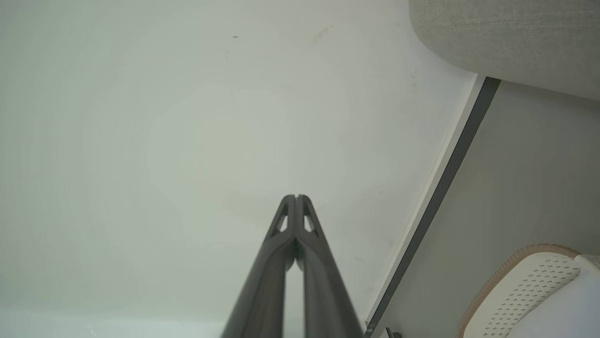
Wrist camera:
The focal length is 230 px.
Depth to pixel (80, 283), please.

Estimated at 79.7 centimeters.

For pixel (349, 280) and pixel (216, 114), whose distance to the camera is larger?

My answer is pixel (349, 280).

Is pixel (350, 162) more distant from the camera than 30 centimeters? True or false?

true

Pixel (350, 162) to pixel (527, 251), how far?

I get 38.3 centimeters.

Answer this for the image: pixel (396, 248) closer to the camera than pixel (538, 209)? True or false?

false

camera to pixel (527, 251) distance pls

Looks like 31.1 centimeters.

